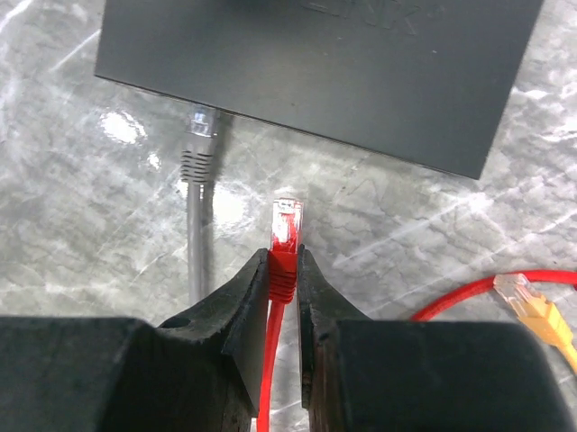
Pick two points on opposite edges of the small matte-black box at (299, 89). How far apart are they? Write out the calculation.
Actual span ~ 14.1 cm
Edge pixels: (145, 89), (510, 89)
Apparent span = 510 - 145 = 365 px
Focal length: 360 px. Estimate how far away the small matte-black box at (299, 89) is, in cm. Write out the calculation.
Depth = focal length * actual span / apparent span = 360 * 14.1 / 365 = 13.9 cm
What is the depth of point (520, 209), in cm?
16.1
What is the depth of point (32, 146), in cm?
17.4
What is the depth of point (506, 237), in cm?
16.3
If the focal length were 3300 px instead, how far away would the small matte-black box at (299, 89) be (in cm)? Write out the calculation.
Depth = focal length * actual span / apparent span = 3300 * 14.1 / 365 = 127.5 cm
